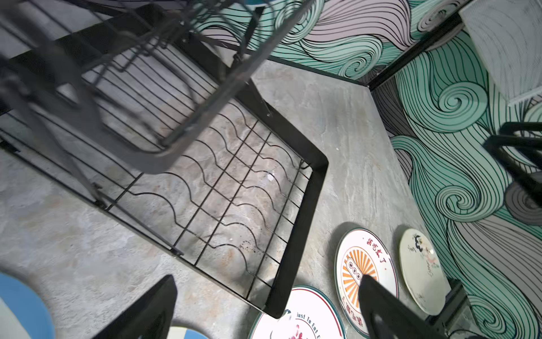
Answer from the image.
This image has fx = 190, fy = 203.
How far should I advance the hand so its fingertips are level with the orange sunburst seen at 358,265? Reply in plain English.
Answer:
In the gripper's forward direction, the gap from the tips to the orange sunburst seen at 358,265 measures 22.9 cm.
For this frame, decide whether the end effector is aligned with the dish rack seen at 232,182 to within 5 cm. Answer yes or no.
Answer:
No.
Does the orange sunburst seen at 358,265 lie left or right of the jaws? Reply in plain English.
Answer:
Relative to the gripper, the orange sunburst seen at 358,265 is on the right.
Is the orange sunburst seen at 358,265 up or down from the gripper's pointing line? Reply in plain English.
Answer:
In the gripper's own frame, the vertical direction toward the orange sunburst seen at 358,265 is down.
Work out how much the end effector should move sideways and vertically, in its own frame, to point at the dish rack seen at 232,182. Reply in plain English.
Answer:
To center the dish rack seen at 232,182 on the tool axis, the gripper moves 6.1 cm to the left and 7.7 cm down.
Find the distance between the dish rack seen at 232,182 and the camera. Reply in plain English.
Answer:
The z-distance from the camera to the dish rack seen at 232,182 is 33.2 cm.
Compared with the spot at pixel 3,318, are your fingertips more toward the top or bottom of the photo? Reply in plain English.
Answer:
The fingertips are closer to the top edge than the spot at pixel 3,318.
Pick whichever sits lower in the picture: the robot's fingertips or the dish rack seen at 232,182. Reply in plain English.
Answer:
In the picture, the robot's fingertips appear lower than the dish rack seen at 232,182.
